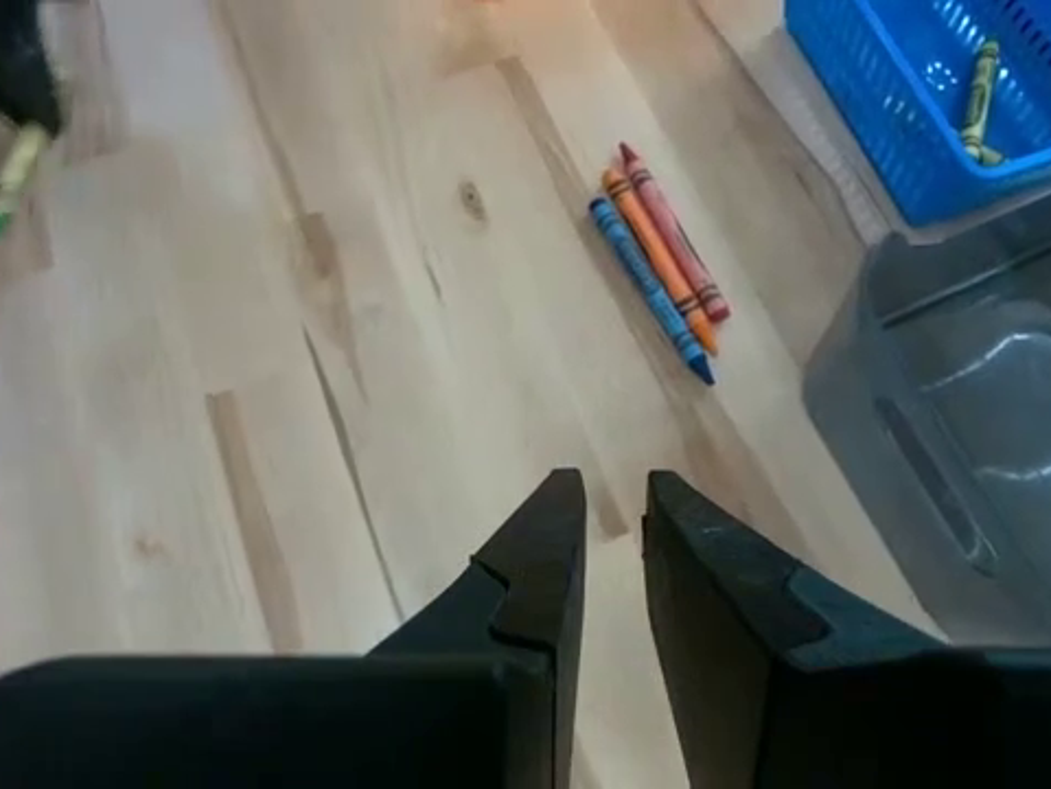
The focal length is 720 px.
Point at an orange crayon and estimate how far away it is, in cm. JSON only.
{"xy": [614, 183], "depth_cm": 30.1}
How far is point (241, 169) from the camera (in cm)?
31.0
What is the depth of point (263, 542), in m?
0.257
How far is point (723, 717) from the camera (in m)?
0.073
